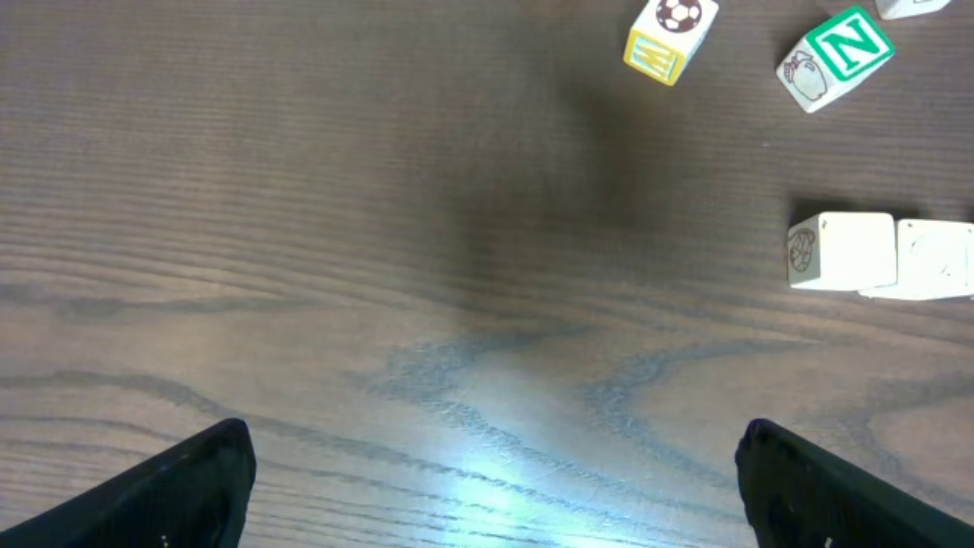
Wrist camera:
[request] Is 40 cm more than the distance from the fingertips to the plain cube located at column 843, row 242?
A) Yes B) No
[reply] A)
